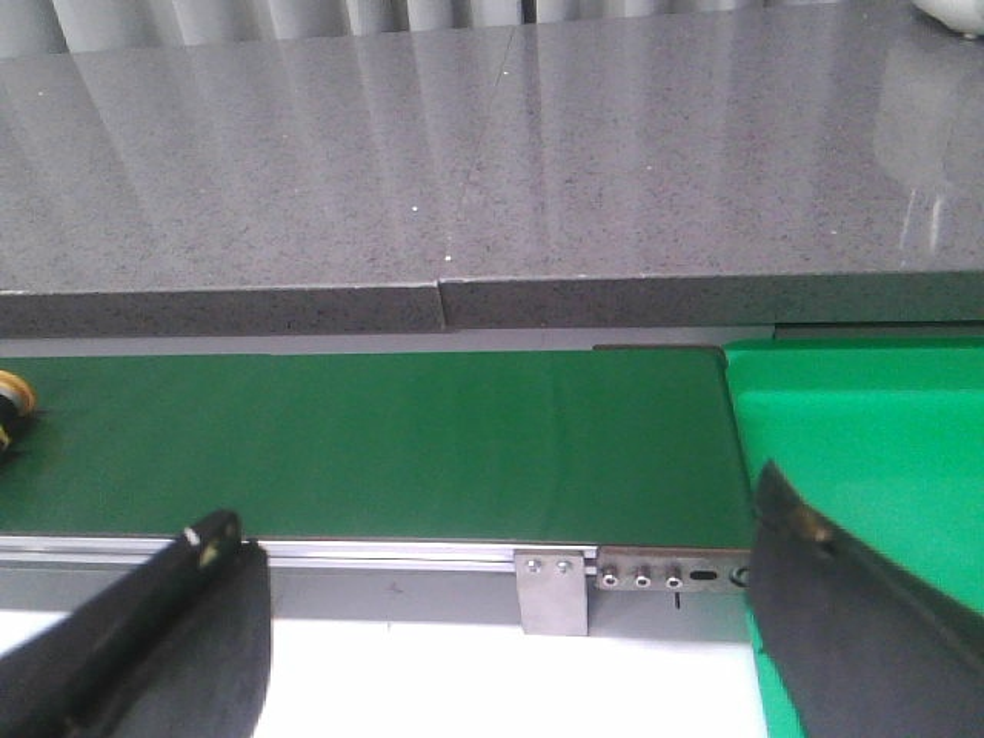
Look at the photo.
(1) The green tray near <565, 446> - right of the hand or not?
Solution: yes
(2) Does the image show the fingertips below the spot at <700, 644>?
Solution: no
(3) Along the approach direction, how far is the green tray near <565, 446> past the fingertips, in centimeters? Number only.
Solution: 26.8
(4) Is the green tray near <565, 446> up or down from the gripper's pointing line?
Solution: down
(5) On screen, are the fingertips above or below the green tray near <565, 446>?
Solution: below
